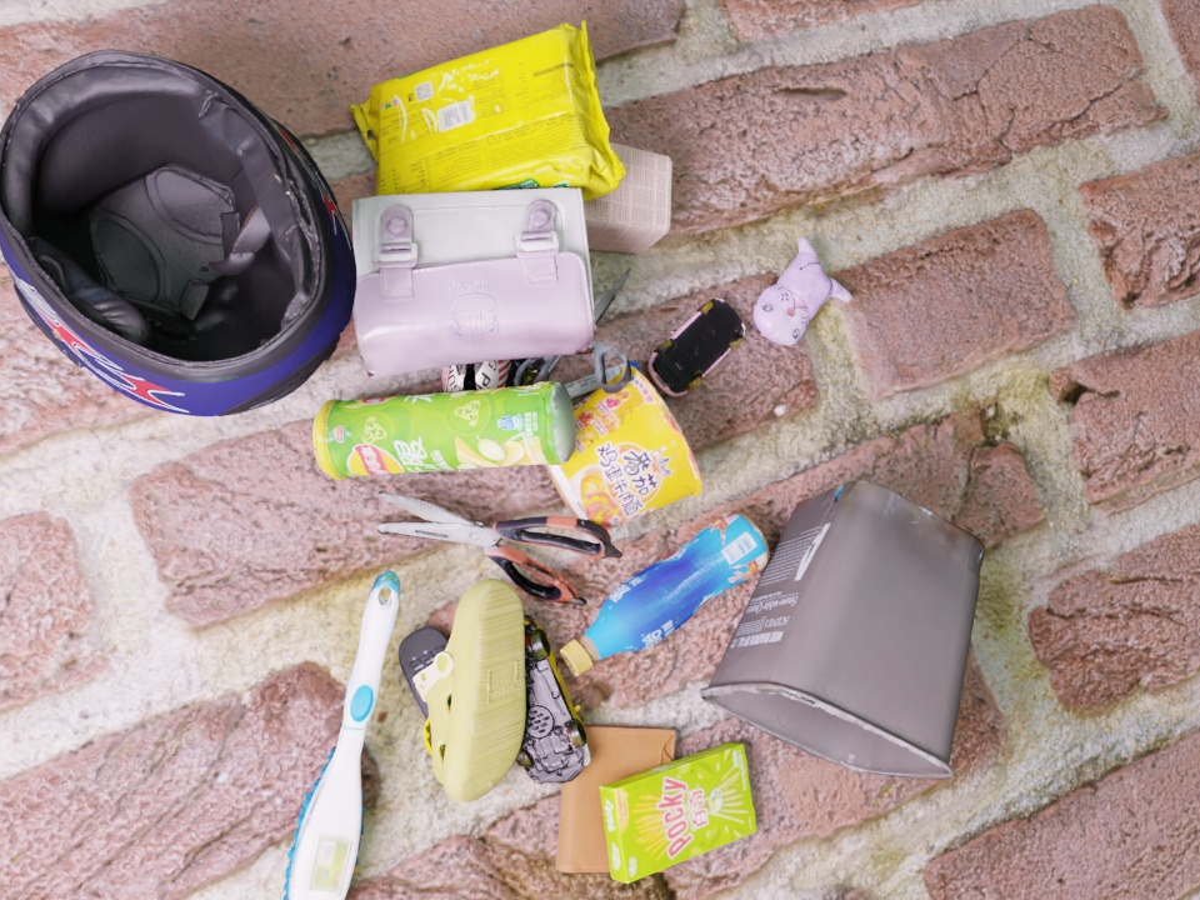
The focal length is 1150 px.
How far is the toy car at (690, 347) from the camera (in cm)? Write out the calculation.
Edge pixels: (655, 384), (736, 310)
Actual size ≈ 10.9 cm
Apparent size = sqrt((736 - 655)^2 + (384 - 310)^2) = 110 px
Depth = focal length * actual size / apparent size = 1150 * 10.9 / 110 = 114.0 cm
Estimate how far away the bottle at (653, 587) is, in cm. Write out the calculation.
Edge pixels: (566, 665), (760, 530)
Actual size ≈ 22.2 cm
Apparent size = sqrt((760 - 566)^2 + (665 - 530)^2) = 236 px
Depth = focal length * actual size / apparent size = 1150 * 22.2 / 236 = 108.2 cm
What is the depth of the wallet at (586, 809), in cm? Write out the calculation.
Edge pixels: (638, 726), (575, 873)
Actual size ≈ 14.7 cm
Apparent size = sqrt((638 - 575)^2 + (873 - 726)^2) = 160 px
Depth = focal length * actual size / apparent size = 1150 * 14.7 / 160 = 105.7 cm
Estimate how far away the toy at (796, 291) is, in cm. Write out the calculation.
Edge pixels: (754, 324), (823, 268)
Actual size ≈ 9.1 cm
Apparent size = sqrt((823 - 754)^2 + (324 - 268)^2) = 89 px
Depth = focal length * actual size / apparent size = 1150 * 9.1 / 89 = 117.6 cm
